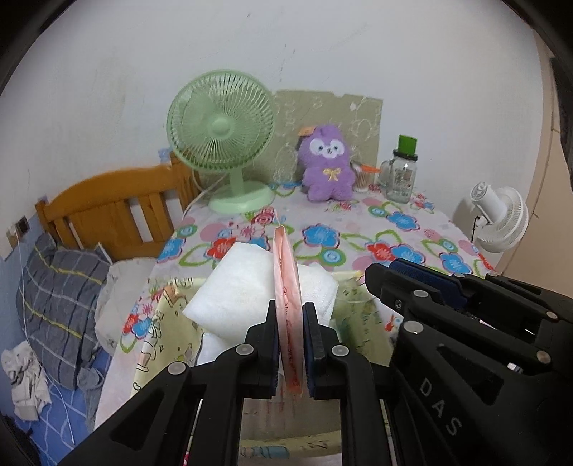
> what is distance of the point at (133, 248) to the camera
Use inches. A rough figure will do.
28 inches, roughly.
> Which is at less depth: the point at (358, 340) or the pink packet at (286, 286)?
The pink packet at (286, 286) is closer.
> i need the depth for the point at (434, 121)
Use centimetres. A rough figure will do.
The camera is 53 centimetres from the point at (434, 121).
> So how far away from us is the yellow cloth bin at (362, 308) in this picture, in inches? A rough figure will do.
The yellow cloth bin at (362, 308) sits about 7 inches away.
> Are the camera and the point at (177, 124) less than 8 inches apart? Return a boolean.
False
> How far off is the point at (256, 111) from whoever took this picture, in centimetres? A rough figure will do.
35 centimetres.
